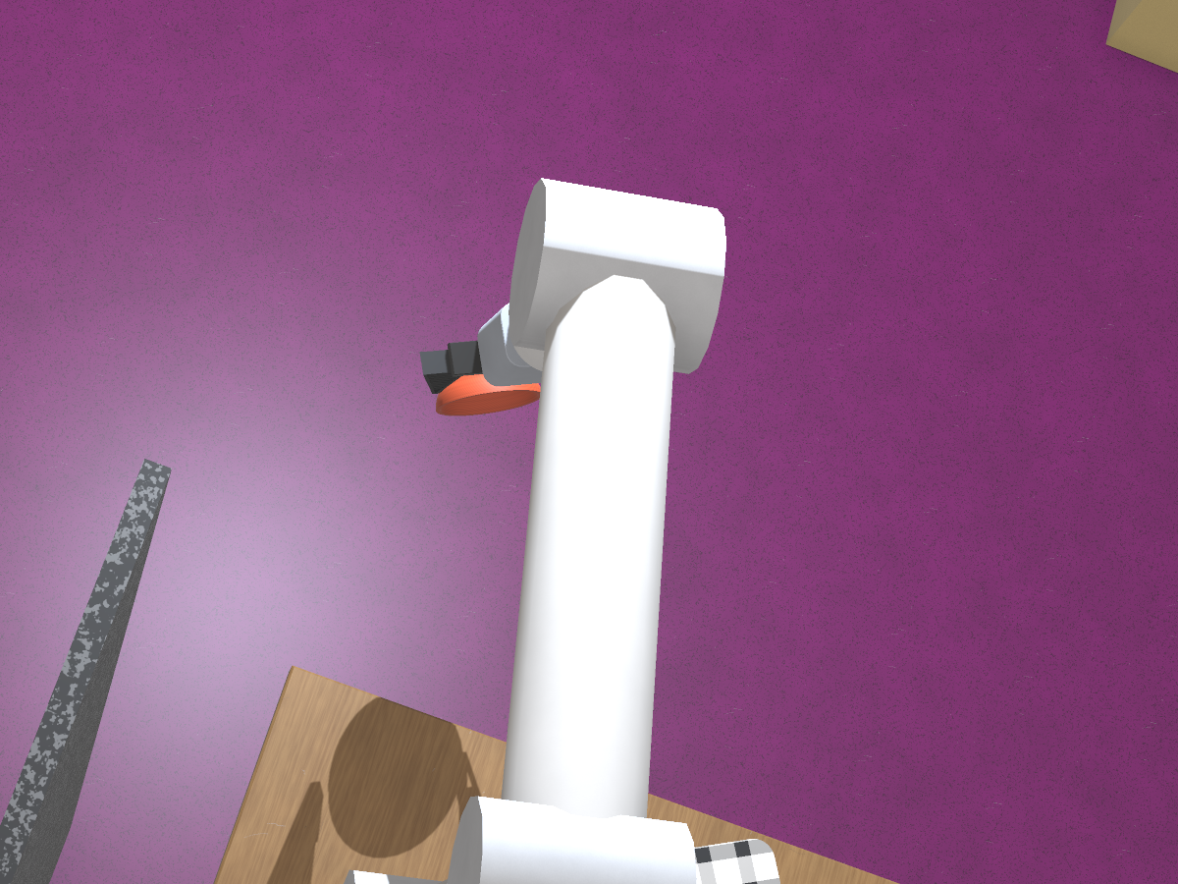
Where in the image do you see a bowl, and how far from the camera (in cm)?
(483, 397), 214.1 cm

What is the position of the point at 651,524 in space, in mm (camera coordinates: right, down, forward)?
(37, 49, 1674)

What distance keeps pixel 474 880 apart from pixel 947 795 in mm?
1759

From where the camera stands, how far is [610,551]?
5.393 ft

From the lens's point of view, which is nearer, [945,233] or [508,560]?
[508,560]

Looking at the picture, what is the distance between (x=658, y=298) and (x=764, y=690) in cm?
146.0

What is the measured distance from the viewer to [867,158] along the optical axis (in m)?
3.46

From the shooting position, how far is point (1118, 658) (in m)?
3.30

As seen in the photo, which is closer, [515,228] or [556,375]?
[556,375]

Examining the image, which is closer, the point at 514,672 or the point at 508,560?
the point at 514,672

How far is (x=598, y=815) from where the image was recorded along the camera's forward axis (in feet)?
5.04

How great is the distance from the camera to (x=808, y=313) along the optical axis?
3366mm

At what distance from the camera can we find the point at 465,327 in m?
3.25

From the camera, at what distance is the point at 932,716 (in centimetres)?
321.8

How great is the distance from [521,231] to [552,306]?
101 mm

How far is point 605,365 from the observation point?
5.665 feet

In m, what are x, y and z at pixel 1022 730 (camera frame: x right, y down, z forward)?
(0.497, 0.330, 3.238)

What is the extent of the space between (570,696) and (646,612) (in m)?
0.08
